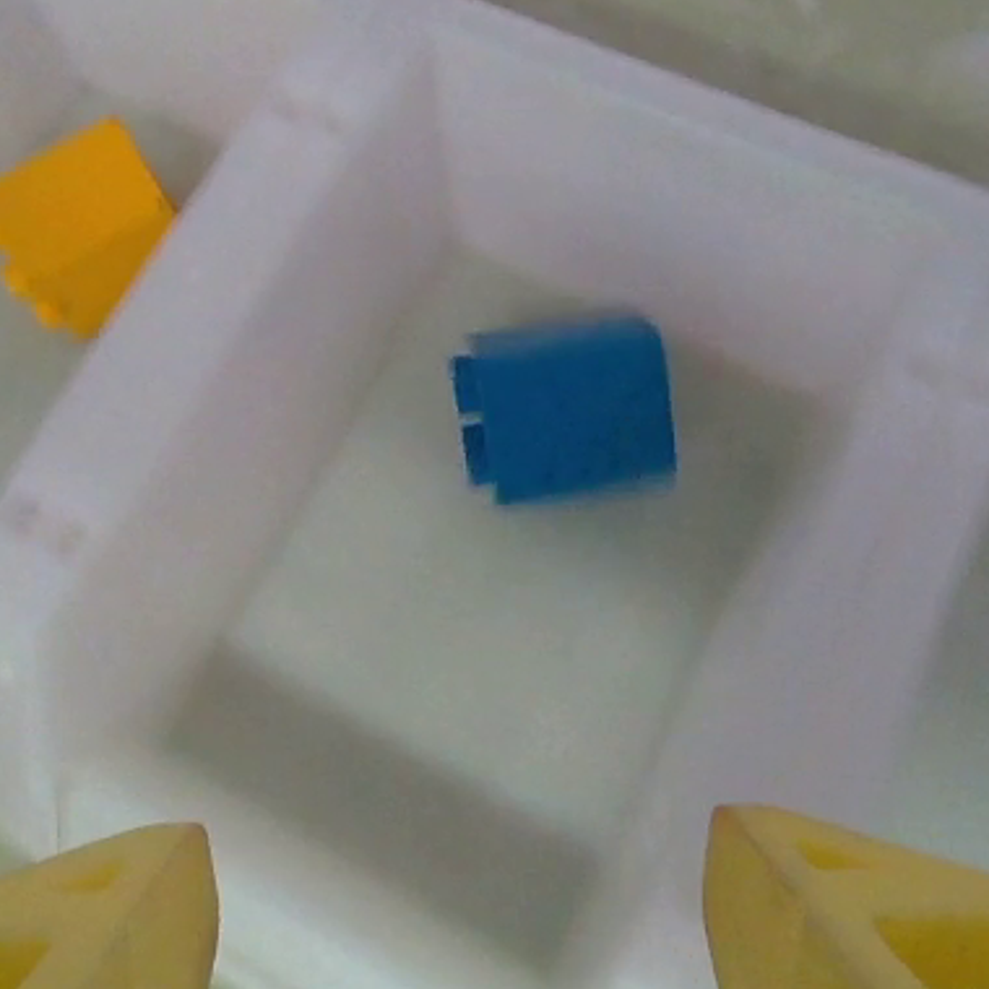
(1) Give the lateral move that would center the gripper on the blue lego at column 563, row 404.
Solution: right 24mm
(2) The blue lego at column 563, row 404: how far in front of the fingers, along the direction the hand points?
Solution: 129mm
